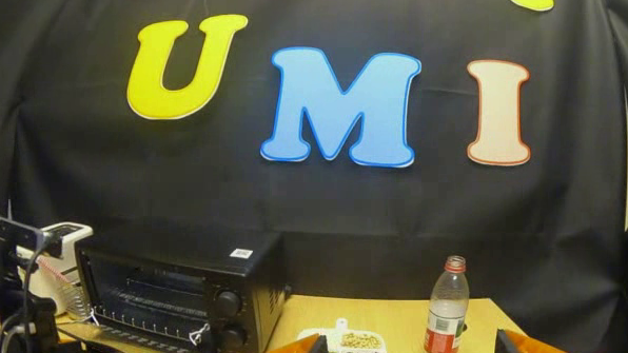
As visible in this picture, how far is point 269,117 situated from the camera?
0.724 metres

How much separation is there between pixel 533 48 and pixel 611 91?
261mm

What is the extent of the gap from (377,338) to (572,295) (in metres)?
0.529

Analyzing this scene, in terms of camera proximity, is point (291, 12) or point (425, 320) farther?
point (291, 12)

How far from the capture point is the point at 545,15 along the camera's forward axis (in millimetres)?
653

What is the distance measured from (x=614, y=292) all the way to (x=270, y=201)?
91.4 centimetres

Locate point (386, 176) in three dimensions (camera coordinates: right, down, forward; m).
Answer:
(0.149, 0.000, 0.690)

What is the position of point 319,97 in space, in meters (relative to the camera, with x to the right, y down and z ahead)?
(0.006, -0.189, 0.704)

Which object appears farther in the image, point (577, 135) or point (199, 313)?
point (577, 135)

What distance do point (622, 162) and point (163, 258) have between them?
1025mm

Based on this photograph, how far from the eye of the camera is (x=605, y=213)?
0.595m

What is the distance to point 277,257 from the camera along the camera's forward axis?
24.06 inches

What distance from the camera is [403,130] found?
0.679 m

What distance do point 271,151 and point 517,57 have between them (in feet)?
2.056

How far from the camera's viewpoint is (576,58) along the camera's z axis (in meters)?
0.639

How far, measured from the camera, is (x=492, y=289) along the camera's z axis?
0.656 metres

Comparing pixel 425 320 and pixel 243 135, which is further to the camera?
pixel 243 135

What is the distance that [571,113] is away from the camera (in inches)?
25.11

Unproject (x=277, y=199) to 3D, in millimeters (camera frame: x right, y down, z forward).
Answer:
(-79, 55, 723)

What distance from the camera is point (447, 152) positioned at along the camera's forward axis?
2.203 feet

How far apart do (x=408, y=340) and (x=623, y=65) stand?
38.55 inches
